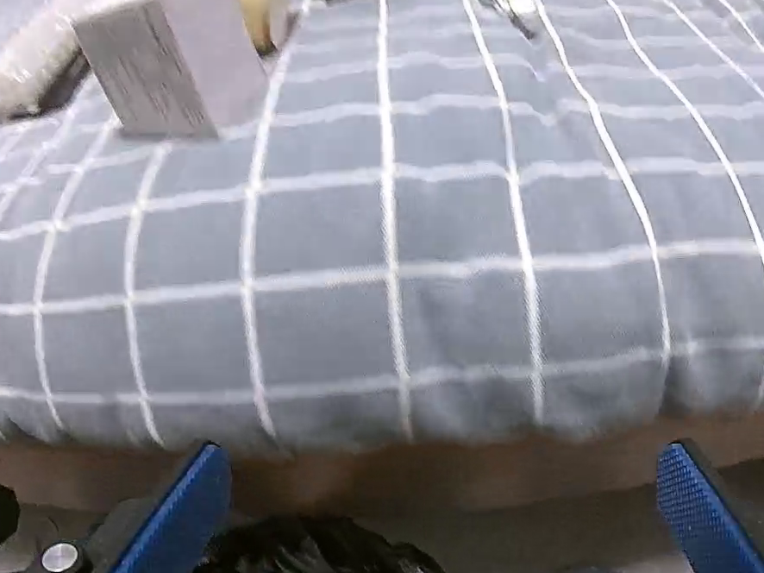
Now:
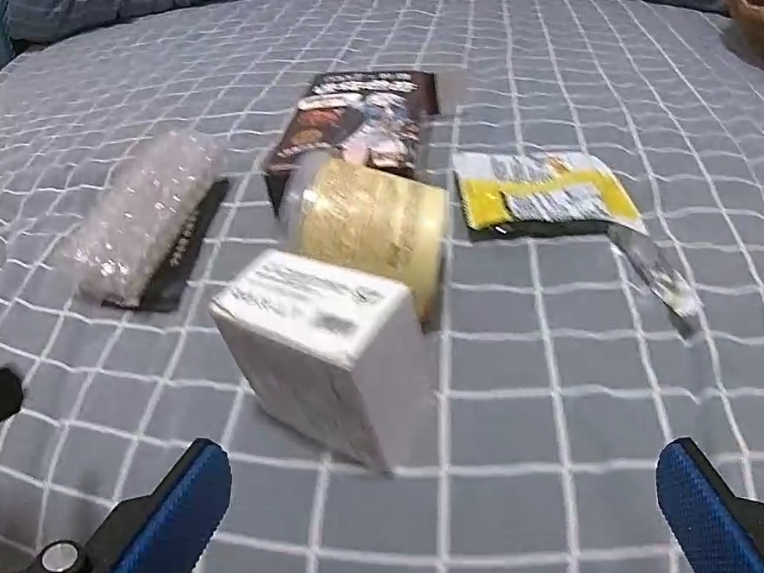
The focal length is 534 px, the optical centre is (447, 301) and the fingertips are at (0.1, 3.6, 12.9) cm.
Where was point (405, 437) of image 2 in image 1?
[229, 101]
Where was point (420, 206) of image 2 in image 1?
out of view
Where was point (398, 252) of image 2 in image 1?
out of view
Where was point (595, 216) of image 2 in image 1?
out of view
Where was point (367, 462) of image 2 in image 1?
[196, 126]
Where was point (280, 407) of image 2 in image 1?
[134, 112]
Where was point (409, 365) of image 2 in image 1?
[227, 13]
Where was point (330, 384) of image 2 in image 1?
[149, 25]
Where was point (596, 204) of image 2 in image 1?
out of view
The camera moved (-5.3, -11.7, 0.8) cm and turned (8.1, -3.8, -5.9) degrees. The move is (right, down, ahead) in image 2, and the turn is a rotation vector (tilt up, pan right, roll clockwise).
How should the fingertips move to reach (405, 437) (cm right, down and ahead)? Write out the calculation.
Match in image 1: (229, 101)
Lens distortion: too large to triangulate
Estimated depth ≈ 21.1 cm
Right of the camera = (x − centre x) × depth / focal length = (405 − 447) × 21.1 / 534 = -1.7 cm
Down from the camera = (y − centre y) × depth / focal length = (437 − 301) × 21.1 / 534 = 5.4 cm
From the fingertips = (right, down, depth) − fingertips = (-1.7, 5.4, 21.1) − (0.1, 3.6, 12.9) = (-1.8, 1.8, 8.2) cm
Between the fingers? no
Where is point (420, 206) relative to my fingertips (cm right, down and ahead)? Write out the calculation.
Match in image 1: out of view, so can't triangulate
Estimated depth ≈ 23.8 cm
Right of the camera = (x − centre x) × depth / focal length = (420 − 447) × 23.8 / 534 = -1.2 cm
Down from the camera = (y − centre y) × depth / focal length = (206 − 301) × 23.8 / 534 = -4.2 cm
From the fingertips = (right, down, depth) − fingertips = (-1.2, -4.2, 23.8) − (0.1, 3.6, 12.9) = (-1.3, -7.8, 10.9) cm
Between the fingers? no
